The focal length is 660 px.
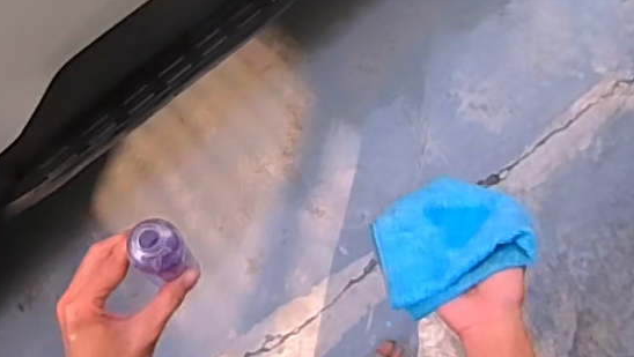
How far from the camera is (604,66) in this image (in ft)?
6.274

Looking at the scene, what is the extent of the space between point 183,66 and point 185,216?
0.449m

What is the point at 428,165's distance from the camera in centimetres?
178.5

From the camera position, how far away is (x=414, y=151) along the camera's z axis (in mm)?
1804

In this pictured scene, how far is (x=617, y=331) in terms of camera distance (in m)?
1.629

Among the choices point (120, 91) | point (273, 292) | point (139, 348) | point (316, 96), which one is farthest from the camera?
point (316, 96)

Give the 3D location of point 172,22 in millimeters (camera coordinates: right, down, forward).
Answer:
(-304, -330, 1376)

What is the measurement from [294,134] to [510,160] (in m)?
0.600

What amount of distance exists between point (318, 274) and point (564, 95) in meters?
0.874

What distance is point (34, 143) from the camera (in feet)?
4.331

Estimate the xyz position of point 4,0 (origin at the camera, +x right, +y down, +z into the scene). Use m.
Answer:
(-0.552, -0.314, 1.144)

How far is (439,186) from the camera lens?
77.0cm

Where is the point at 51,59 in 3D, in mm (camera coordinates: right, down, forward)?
(-513, -230, 1255)

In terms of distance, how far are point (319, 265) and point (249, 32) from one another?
61.5 cm

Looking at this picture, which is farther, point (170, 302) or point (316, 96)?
point (316, 96)

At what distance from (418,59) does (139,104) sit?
857 mm

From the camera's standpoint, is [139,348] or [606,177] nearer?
[139,348]

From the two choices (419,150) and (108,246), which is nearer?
(108,246)

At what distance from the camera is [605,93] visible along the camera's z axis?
1.859 meters

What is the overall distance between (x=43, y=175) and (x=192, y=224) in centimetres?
43.6

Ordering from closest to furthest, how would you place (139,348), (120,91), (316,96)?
(139,348), (120,91), (316,96)

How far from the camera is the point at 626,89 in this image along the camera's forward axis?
1.864 metres

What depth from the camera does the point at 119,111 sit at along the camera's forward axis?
1421mm
